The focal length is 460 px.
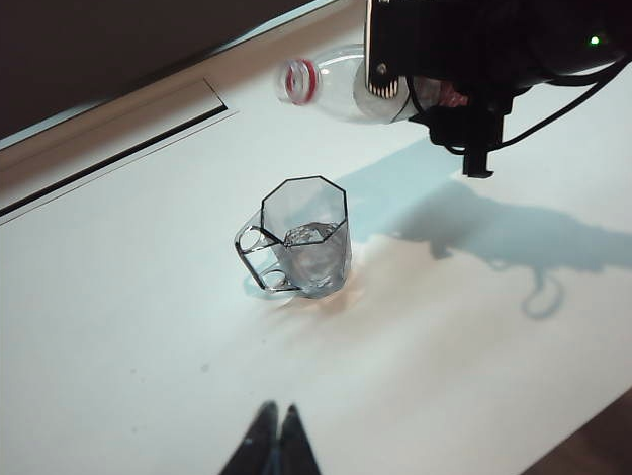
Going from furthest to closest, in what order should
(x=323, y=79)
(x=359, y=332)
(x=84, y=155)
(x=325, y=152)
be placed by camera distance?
(x=84, y=155)
(x=325, y=152)
(x=359, y=332)
(x=323, y=79)

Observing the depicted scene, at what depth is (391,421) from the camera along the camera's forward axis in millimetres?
388

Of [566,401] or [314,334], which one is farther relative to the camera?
[314,334]

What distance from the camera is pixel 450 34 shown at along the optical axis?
0.308 metres

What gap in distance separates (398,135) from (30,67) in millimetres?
500

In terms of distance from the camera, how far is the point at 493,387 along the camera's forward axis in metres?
0.391

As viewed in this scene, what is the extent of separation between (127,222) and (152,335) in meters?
0.165

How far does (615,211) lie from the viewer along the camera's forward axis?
0.474 meters

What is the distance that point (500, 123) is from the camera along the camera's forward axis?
0.336 meters

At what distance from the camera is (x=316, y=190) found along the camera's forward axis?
428 mm

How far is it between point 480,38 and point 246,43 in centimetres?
54.1

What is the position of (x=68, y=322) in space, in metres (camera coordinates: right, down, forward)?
(-0.262, 0.090, 0.494)

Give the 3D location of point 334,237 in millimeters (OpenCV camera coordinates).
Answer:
(15, 0, 387)

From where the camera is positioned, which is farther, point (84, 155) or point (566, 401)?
point (84, 155)

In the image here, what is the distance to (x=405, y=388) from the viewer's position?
0.402m

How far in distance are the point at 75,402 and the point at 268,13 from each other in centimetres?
61.6

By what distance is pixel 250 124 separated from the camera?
2.100 ft

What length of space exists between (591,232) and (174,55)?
620 millimetres

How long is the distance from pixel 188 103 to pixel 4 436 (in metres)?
0.471

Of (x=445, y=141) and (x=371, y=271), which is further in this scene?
(x=371, y=271)

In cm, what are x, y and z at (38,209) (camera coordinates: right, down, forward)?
(-35.6, -3.6, 60.1)

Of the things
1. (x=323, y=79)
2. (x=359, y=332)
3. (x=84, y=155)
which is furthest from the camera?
(x=84, y=155)

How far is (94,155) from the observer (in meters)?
0.648
